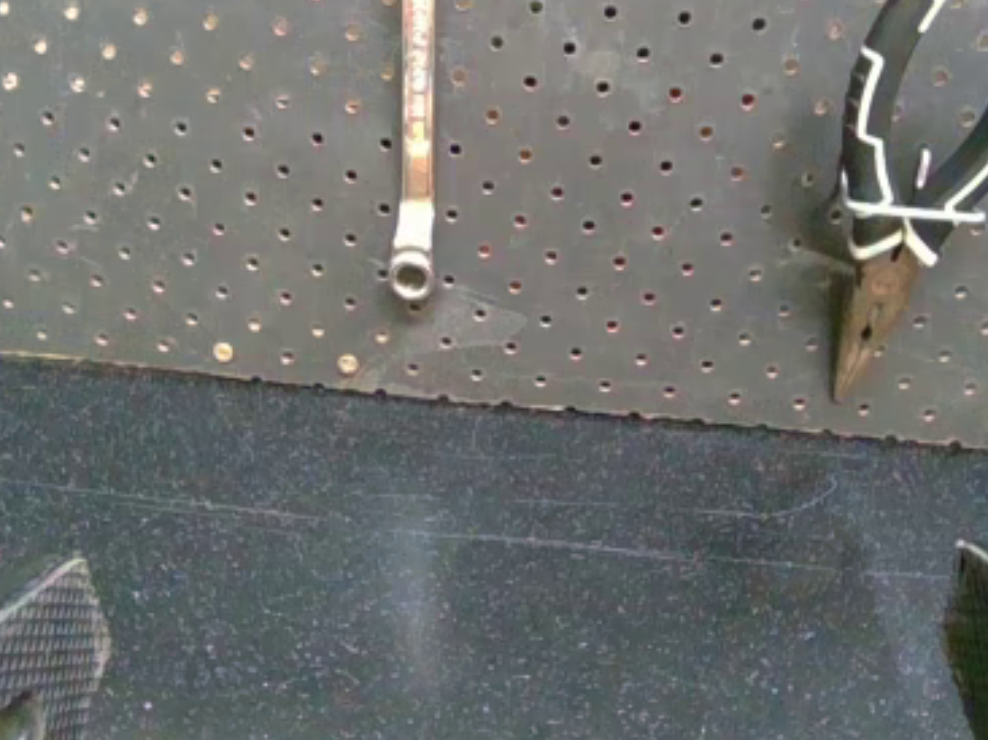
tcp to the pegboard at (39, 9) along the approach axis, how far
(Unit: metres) 0.247 metres
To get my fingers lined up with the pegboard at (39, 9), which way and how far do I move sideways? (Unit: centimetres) 18.6 centimetres left
